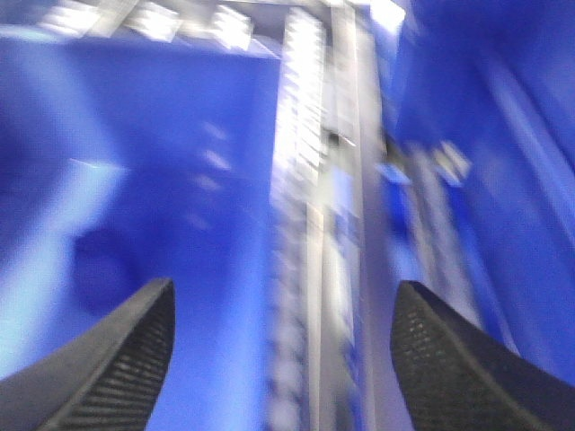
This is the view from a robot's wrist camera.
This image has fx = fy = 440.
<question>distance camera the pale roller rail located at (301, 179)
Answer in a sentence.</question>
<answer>The pale roller rail located at (301, 179) appears at a camera distance of 540 millimeters.</answer>
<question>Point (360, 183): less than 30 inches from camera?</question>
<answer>yes</answer>
